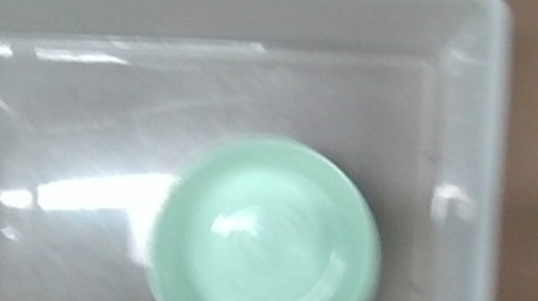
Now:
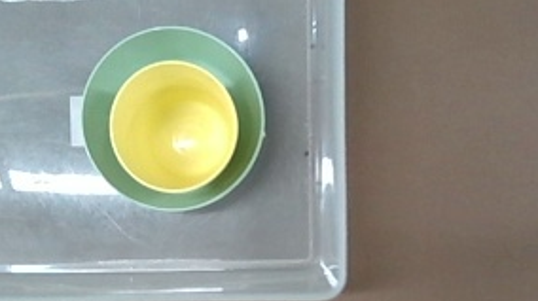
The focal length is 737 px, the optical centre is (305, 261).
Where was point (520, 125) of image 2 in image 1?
out of view
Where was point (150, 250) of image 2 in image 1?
out of view
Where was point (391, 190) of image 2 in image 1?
out of view
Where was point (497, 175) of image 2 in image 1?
out of view
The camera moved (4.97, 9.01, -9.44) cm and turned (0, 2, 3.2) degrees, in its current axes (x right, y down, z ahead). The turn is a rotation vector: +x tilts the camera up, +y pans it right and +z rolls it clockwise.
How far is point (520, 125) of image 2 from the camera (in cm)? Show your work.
In image 1: out of view, so can't triangulate
Depth ≈ 52.8 cm
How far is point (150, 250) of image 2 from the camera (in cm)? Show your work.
In image 1: out of view, so can't triangulate
Depth ≈ 53.0 cm
